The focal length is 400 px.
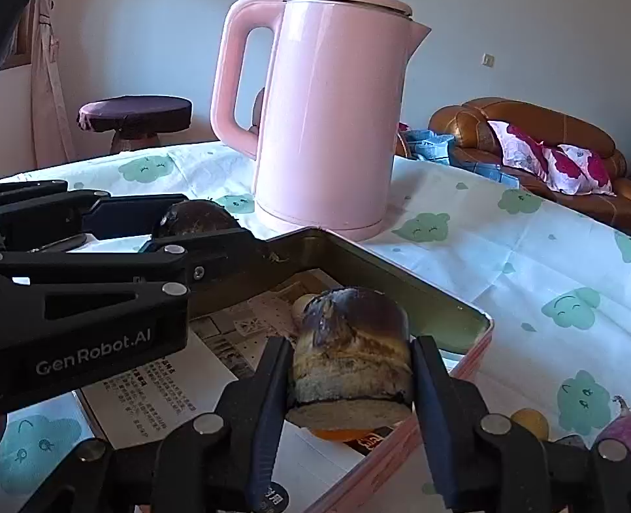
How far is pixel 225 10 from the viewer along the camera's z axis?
1.998m

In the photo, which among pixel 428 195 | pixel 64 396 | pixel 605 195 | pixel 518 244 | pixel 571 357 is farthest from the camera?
pixel 605 195

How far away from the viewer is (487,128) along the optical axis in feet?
7.629

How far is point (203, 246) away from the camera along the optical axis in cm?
14.6

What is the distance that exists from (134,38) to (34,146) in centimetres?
84.7

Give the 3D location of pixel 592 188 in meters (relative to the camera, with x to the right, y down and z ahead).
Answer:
(1.959, -0.474, 2.325)

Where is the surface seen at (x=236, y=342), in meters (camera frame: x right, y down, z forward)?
(-0.049, 0.052, 0.239)

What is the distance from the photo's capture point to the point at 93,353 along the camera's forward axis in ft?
0.274

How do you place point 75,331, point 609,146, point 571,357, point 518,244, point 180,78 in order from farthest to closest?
point 609,146 → point 180,78 → point 518,244 → point 571,357 → point 75,331

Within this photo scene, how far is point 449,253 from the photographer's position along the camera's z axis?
37.5 cm

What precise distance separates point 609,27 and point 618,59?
352 mm

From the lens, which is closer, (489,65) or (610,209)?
(610,209)

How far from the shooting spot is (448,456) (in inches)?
2.66

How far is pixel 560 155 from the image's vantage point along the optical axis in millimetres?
2333

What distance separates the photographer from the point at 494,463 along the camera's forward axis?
0.064 meters

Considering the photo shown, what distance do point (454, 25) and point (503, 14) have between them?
452mm

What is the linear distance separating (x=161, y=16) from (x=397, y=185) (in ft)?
7.255

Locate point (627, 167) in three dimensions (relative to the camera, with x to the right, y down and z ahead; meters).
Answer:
(2.991, -0.844, 2.938)

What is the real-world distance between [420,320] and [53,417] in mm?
227

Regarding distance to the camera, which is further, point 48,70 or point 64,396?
point 48,70

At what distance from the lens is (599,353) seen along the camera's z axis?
0.257 m

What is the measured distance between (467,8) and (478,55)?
0.368m

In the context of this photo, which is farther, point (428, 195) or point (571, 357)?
point (428, 195)
